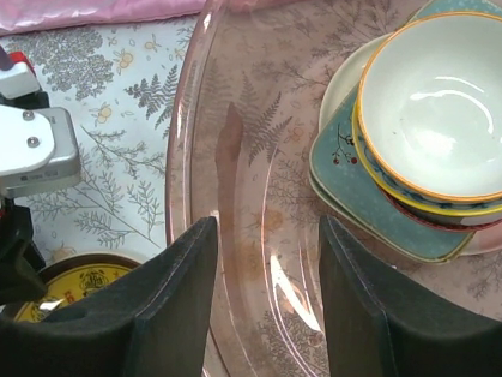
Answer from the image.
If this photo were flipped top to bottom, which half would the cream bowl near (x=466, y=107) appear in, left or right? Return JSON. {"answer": "right"}
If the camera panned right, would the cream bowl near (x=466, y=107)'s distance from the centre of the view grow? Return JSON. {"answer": "no"}
